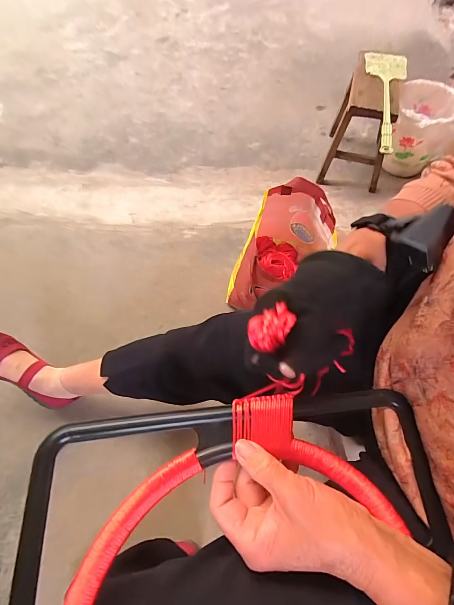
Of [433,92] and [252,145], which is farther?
[252,145]

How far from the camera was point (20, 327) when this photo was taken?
997 mm

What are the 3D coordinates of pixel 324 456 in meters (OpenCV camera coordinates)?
(0.085, 0.134, 0.261)

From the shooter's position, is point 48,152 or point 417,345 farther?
point 48,152

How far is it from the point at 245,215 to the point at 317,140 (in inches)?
17.42

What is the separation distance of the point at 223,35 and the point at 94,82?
671mm

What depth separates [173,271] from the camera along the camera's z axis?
3.247 ft

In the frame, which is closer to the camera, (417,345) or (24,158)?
(417,345)

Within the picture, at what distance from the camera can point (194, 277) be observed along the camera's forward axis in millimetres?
975

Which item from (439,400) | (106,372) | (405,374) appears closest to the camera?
(439,400)

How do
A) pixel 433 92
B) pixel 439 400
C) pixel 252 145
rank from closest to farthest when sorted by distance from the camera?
pixel 439 400 < pixel 433 92 < pixel 252 145

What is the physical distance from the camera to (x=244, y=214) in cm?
109.2

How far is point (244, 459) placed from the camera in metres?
0.25

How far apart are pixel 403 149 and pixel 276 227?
589mm

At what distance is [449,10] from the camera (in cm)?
139.0

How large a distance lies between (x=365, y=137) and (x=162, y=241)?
87.8cm

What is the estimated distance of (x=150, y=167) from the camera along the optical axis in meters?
1.25

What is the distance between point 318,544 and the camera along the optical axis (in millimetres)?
203

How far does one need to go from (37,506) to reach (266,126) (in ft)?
4.48

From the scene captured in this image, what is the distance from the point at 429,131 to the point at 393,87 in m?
0.17

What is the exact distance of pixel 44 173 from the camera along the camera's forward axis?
1.27m

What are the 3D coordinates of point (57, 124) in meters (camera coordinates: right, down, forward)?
(-0.660, -0.699, 1.372)

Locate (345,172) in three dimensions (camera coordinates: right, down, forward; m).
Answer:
(0.442, -0.474, 1.156)
